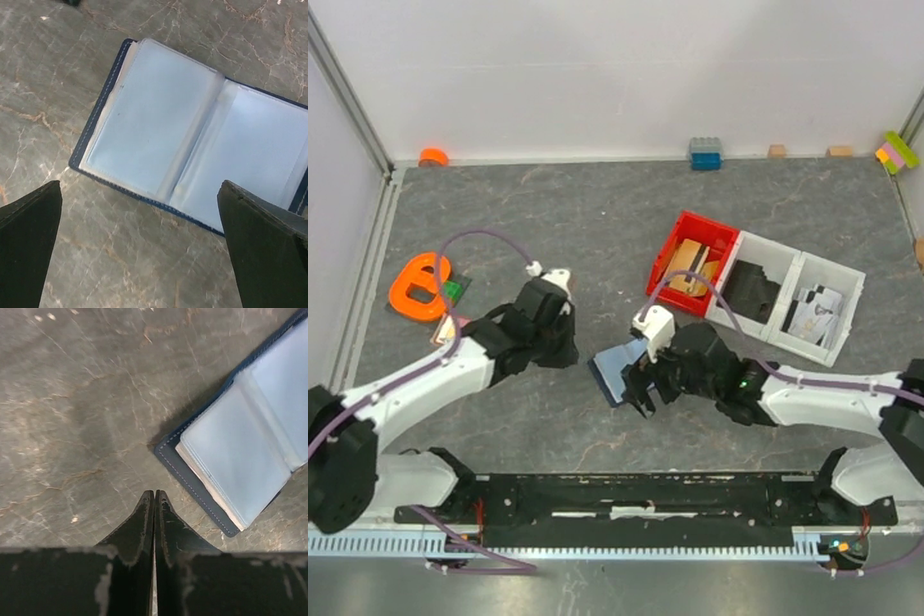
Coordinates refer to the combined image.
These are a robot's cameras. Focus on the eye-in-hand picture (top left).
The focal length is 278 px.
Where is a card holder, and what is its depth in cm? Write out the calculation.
Pixel: (205, 135)
Edge pixels: (177, 213), (233, 80)
Size in the image = √((233 - 177)² + (213 - 80)²) = 144 px
Actual size ≈ 9.8 cm
Distance = focal length × actual size / size in the image = 278 × 9.8 / 144 = 18.9 cm
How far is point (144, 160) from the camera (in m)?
0.19
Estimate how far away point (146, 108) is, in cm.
18.4
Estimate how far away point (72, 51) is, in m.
0.22
